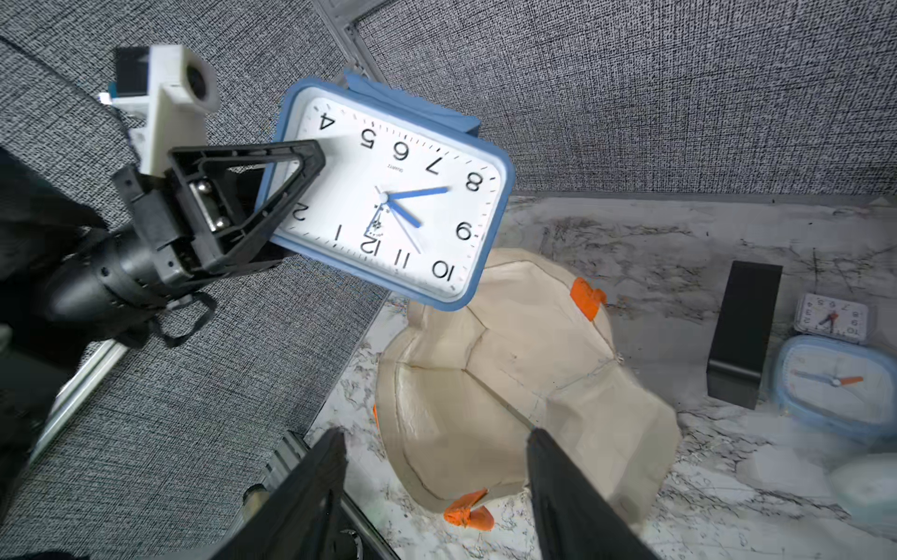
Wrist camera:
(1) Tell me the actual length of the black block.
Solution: approx. 159 mm
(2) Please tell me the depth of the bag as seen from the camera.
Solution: approx. 508 mm
